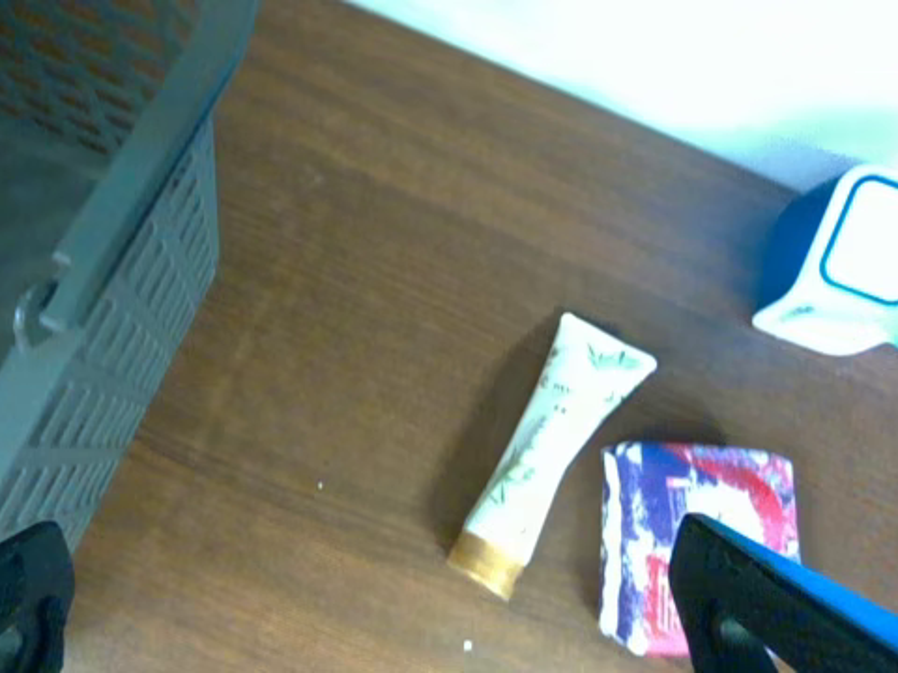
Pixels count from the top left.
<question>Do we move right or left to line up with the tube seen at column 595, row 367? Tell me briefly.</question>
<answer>It's right for the tube seen at column 595, row 367.</answer>
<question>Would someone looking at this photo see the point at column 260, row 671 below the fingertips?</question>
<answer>Yes.</answer>
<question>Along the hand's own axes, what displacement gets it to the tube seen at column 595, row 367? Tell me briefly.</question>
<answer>Go 16.4 cm right, 14.7 cm down and 32.9 cm forward.</answer>
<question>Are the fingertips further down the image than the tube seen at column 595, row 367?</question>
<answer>Yes.</answer>
